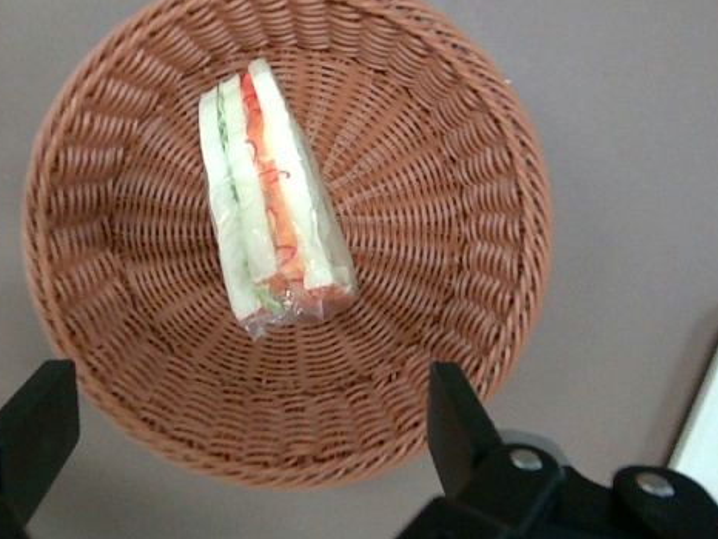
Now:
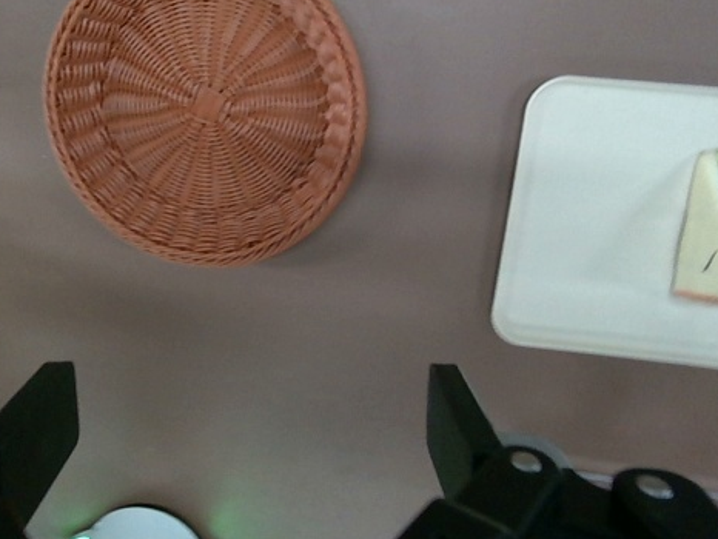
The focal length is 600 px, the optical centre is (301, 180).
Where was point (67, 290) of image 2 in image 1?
out of view
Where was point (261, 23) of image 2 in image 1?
[399, 130]
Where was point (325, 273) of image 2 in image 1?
[380, 507]
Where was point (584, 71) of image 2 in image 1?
out of view
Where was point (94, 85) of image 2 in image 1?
[115, 151]
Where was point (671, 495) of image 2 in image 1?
on the gripper
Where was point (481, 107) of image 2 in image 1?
[663, 322]
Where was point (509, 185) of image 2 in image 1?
[673, 439]
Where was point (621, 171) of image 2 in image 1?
out of view
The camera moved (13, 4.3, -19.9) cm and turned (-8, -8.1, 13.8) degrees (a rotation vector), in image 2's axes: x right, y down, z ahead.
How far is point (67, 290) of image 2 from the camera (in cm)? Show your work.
Match in image 1: out of view, so can't triangulate
Depth ≈ 65.2 cm
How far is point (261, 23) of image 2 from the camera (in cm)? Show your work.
Match in image 1: (399, 130)
Lens distortion: small
Without the rotation = (399, 130) rotated by (8, 8.1, -13.8) degrees = (465, 8)
Shift in x = 465 − 261 = 204 px
Pixels from centre = 465 − 301 = 164 px
Depth = (focal length × move right − pixels from centre × move ahead) / shift = (600 × 13 − 164 × (-19.9)) / 204 = (7800 − (-3263.6)) / 204 = 11063.6 / 204 = 54.2 cm
